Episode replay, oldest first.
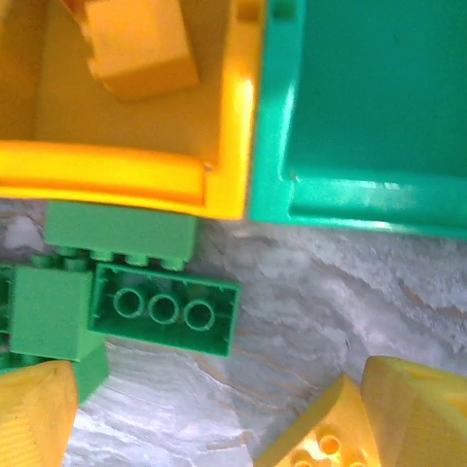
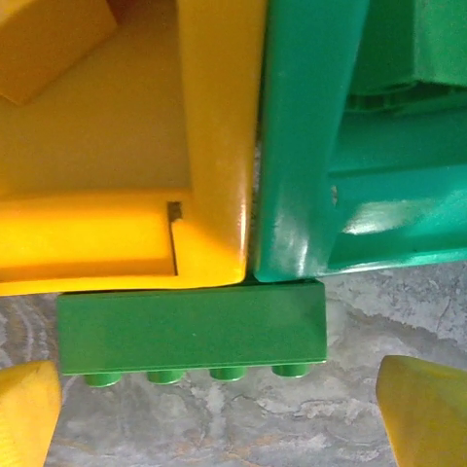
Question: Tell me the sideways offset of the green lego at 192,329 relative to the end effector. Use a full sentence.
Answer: Seen from the wrist camera, the green lego at 192,329 is offset from the fingertips by 0.006 m to the left.

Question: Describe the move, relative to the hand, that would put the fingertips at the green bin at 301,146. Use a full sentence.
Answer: The end effector reaches the green bin at 301,146 with its fingertips after moving 0.012 m to the right, 0.060 m up and 0.013 m back.

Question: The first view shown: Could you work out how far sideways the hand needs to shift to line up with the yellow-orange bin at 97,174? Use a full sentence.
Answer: To be in line with the yellow-orange bin at 97,174, the fingertips should slide 0.047 m to the left.

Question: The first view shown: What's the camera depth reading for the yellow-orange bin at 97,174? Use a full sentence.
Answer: The yellow-orange bin at 97,174 is at a depth of 0.149 m.

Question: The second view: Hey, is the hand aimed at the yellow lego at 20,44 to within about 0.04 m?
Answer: no

